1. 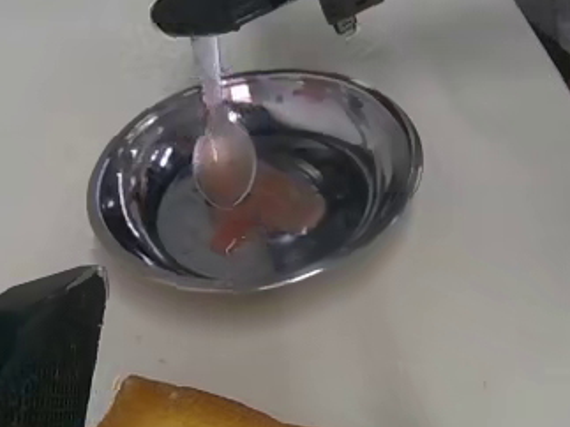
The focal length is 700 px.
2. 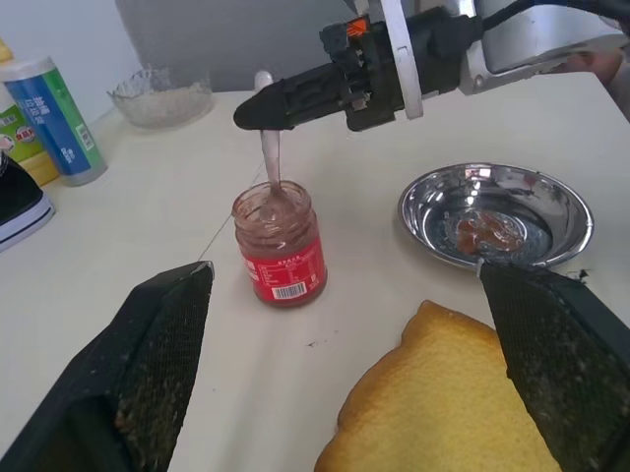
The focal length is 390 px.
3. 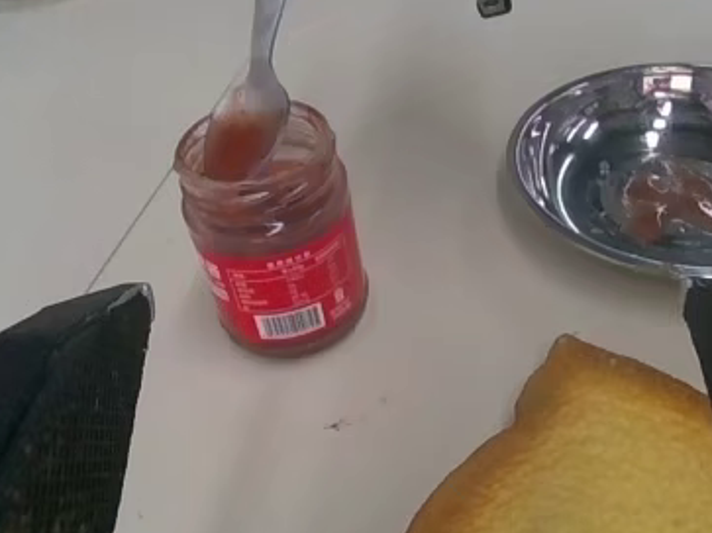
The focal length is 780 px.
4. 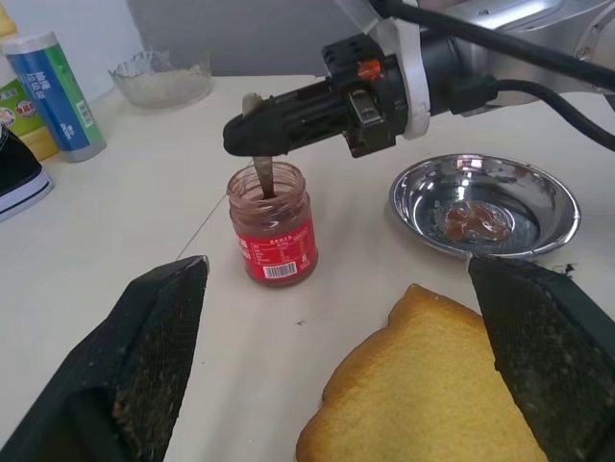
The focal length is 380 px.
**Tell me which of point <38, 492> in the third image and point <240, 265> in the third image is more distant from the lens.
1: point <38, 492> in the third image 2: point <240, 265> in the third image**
2

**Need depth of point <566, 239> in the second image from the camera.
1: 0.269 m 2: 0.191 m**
1

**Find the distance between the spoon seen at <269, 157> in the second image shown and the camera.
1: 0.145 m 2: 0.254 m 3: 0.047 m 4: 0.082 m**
2

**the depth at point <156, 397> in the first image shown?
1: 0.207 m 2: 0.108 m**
1

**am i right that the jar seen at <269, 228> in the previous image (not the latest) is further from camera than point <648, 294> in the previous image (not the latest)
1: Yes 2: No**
2

